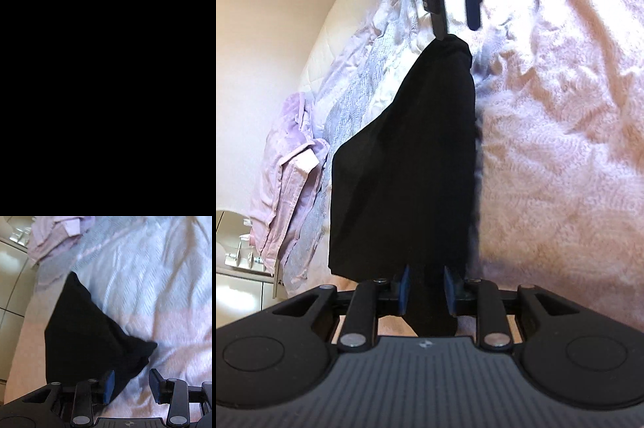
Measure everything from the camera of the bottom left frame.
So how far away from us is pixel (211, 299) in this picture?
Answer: 17.2 cm
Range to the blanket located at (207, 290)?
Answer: 17.9 cm
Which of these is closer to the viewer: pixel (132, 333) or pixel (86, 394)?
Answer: Pixel (86, 394)
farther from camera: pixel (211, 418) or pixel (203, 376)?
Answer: Pixel (203, 376)
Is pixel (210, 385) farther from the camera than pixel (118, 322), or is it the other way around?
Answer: Pixel (118, 322)
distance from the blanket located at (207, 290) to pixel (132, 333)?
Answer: 13.4 cm
